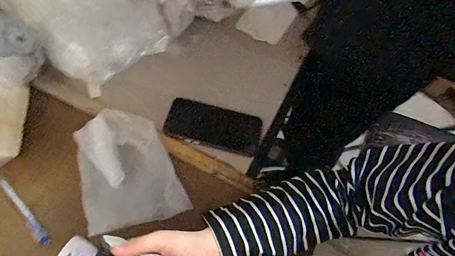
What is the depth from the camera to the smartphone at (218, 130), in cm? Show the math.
Edges: (166, 115), (260, 139)
True size across the view ≈ 16.7 cm
Apparent size = √((260 − 166)² + (139 − 115)²) = 97 px
Focal length ≈ 300 px
Depth = focal length × true size ÷ apparent size = 300 × 16.7 ÷ 97 = 51.6 cm
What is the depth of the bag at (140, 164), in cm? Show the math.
Edges: (107, 108), (135, 225)
True size across the view ≈ 18.9 cm
Apparent size = √((135 − 107)² + (225 − 108)²) = 120 px
Depth = focal length × true size ÷ apparent size = 300 × 18.9 ÷ 120 = 47.2 cm
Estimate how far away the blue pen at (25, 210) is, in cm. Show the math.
Edges: (0, 180), (47, 243)
True size across the view ≈ 12.0 cm
Apparent size = √((47 − 0)² + (243 − 180)²) = 79 px
Depth = focal length × true size ÷ apparent size = 300 × 12.0 ÷ 79 = 45.6 cm
